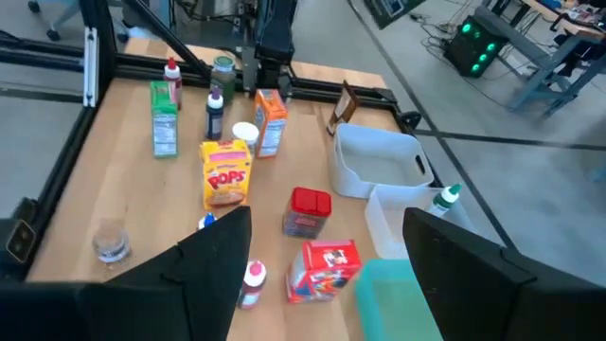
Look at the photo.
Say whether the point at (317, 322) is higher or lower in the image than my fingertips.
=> lower
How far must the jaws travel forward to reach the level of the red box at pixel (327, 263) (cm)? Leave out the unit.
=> 21.8
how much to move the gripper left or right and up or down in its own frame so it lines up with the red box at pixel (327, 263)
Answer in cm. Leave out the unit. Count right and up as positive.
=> [2.0, -18.8]
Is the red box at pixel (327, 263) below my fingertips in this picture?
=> yes
